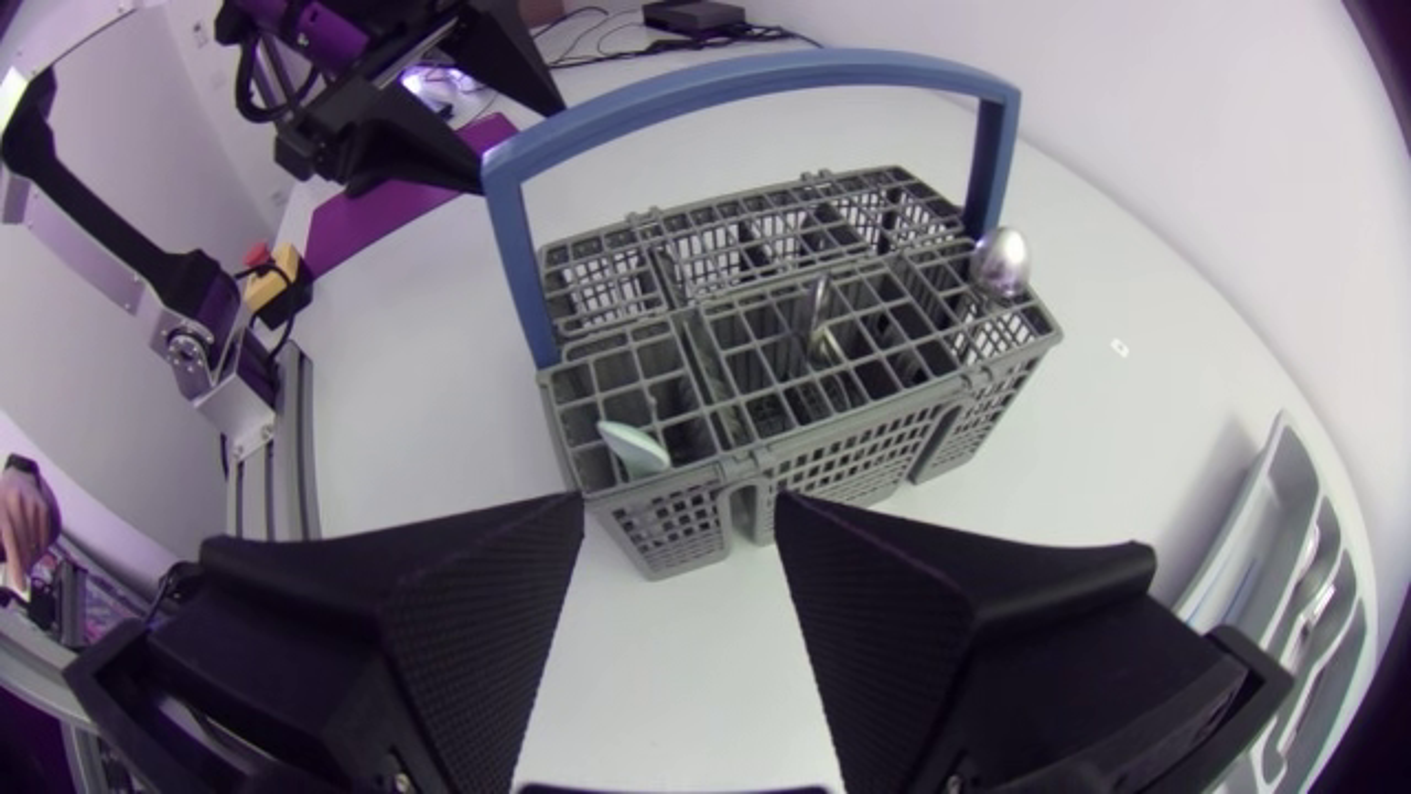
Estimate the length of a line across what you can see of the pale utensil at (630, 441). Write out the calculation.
True span ≈ 2.2 cm
Edges: (615, 422), (656, 474)
Apparent span = √((656 − 615)² + (474 − 422)²) = 66 px
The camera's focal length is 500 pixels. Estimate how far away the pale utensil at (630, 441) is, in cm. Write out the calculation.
Distance from the camera = focal length × true span / apparent span = 500 × 2.2 / 66 = 16.7 cm
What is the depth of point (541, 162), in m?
0.133
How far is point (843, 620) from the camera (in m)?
0.080
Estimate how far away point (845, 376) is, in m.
0.184
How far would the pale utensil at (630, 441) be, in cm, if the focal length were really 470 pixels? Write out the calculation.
Distance from the camera = focal length × true span / apparent span = 470 × 2.2 / 66 = 15.7 cm
